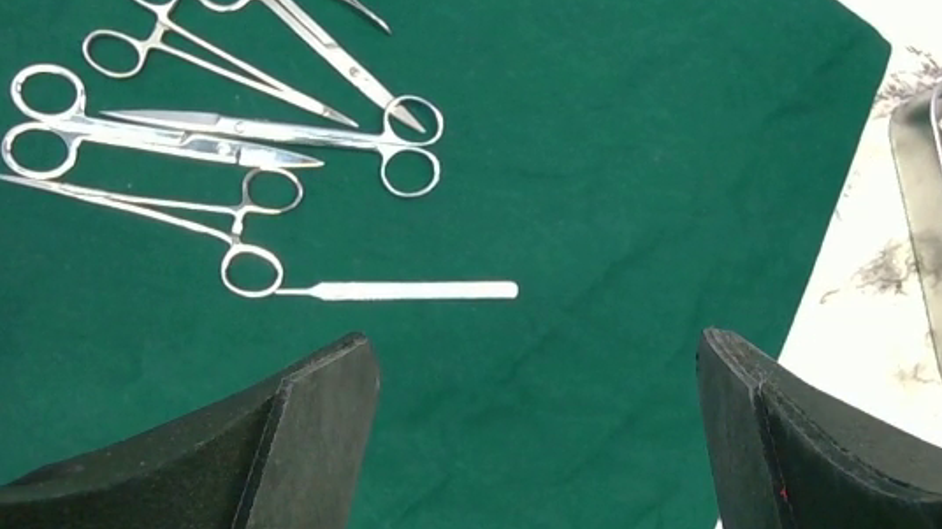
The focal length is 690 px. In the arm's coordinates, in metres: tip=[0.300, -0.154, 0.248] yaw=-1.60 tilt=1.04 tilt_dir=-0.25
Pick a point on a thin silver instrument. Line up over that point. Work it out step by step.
Thin silver instrument: at (72, 127)
Spot straight below the gripper: (393, 347)
Offset right in the image ≈ -0.150 m
Offset up in the image ≈ 0.101 m
Image right, in the arm's axes = (cos(yaw), sin(yaw)) = (cos(-1.60), sin(-1.60)) = (-0.029, -1.000)
Image up, in the arm's axes = (-sin(yaw), cos(yaw)) = (1.000, -0.029)
Move = offset right × image right + offset up × image up = -0.150 × (-0.029, -1.000) + 0.101 × (1.000, -0.029) = (0.105, 0.147) m
New position = tip + move = (0.300, -0.154) + (0.105, 0.147) = (0.405, -0.007) m
Distance to move = √(0.105² + 0.147²) = 0.181 m
Lined up already (within 0.02 m)? 0.181 ≥ 0.02, so no
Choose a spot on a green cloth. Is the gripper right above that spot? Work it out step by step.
Green cloth: at (654, 94)
Spot straight below the gripper: (393, 347)
Offset right in the image ≈ 0.154 m
Offset up in the image ≈ 0.157 m
Image right, in the arm's axes = (cos(yaw), sin(yaw)) = (cos(-1.60), sin(-1.60)) = (-0.029, -1.000)
Image up, in the arm's axes = (-sin(yaw), cos(yaw)) = (1.000, -0.029)
Move = offset right × image right + offset up × image up = 0.154 × (-0.029, -1.000) + 0.157 × (1.000, -0.029) = (0.153, -0.159) m
New position = tip + move = (0.300, -0.154) + (0.153, -0.159) = (0.453, -0.313) m
Distance to move = √(0.153² + (-0.159)²) = 0.221 m
Lined up (within 0.02 m)? 0.221 ≥ 0.02, so no
